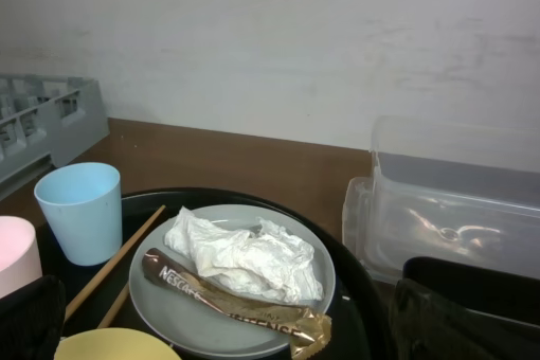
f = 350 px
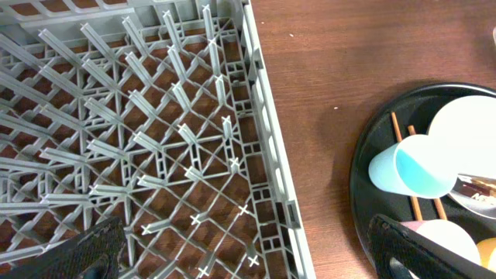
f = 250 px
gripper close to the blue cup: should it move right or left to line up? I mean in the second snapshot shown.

Right

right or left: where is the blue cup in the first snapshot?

Left

